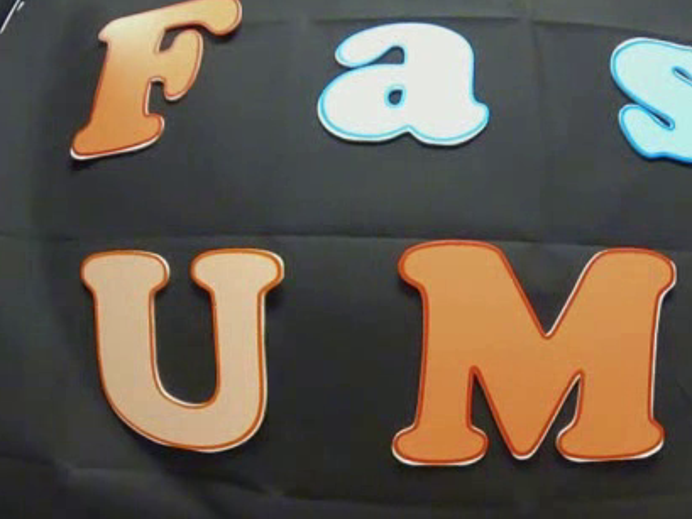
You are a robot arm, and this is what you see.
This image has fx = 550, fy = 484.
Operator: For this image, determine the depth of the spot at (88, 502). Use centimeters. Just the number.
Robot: 46.6
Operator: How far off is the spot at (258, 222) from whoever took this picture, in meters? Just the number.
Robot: 0.503
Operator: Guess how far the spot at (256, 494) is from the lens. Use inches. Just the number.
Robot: 18.1
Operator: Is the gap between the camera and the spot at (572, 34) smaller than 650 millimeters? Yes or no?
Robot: yes
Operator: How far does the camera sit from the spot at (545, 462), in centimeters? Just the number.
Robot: 43.1
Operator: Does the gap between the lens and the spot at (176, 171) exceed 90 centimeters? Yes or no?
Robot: no
